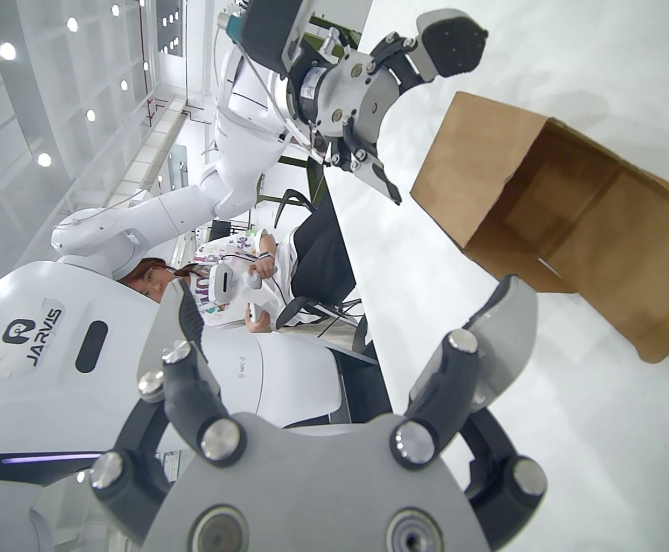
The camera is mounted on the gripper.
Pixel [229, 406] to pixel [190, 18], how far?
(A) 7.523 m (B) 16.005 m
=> A
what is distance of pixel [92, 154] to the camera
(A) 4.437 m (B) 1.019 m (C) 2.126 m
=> A
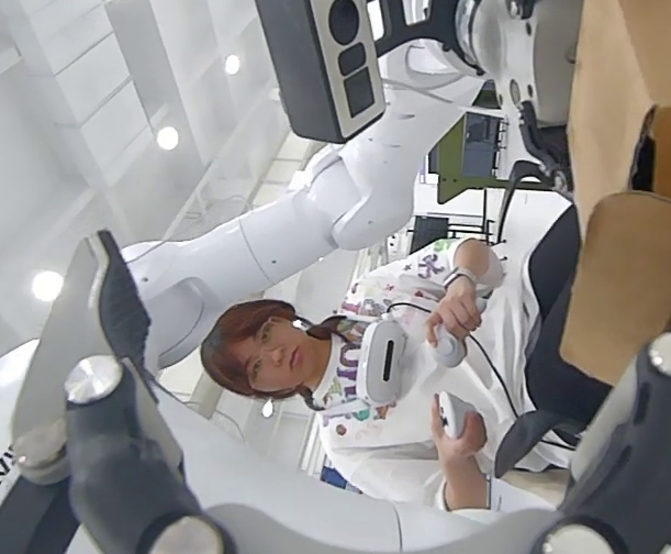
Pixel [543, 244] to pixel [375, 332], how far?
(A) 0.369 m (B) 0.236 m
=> A
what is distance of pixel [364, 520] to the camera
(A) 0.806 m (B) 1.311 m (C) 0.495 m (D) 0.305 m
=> C
